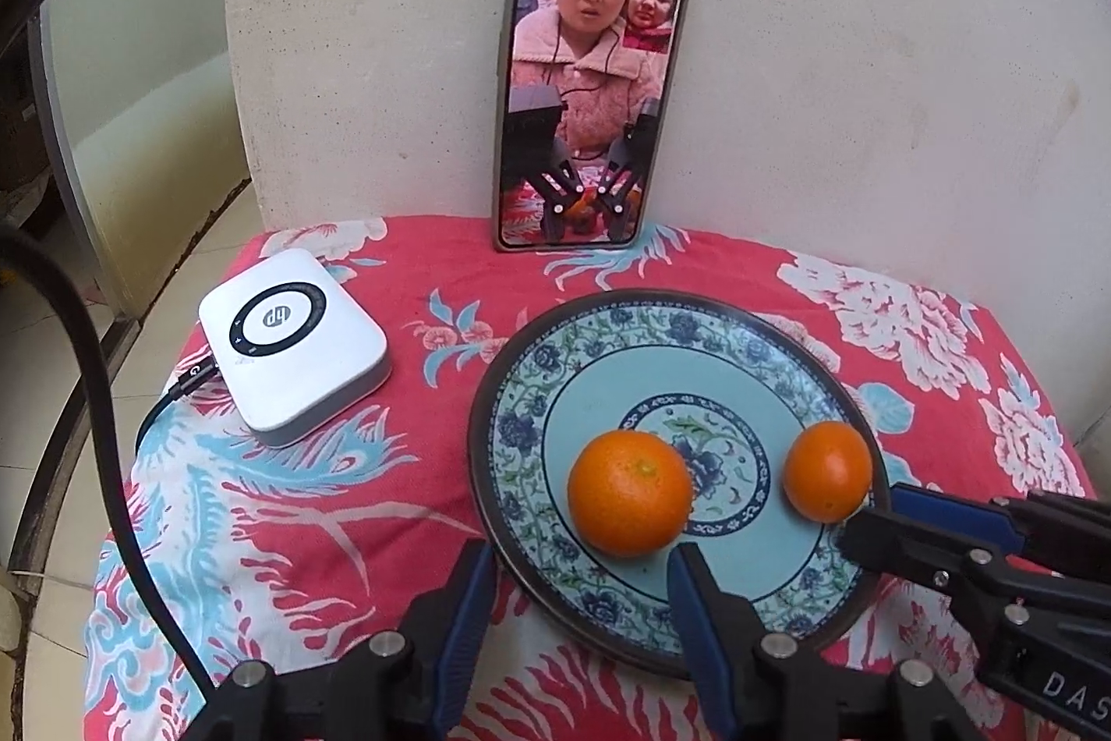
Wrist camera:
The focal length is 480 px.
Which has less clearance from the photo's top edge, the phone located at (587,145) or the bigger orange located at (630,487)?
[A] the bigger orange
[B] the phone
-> [B] the phone
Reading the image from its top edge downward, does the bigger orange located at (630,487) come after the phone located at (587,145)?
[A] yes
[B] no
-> [A] yes
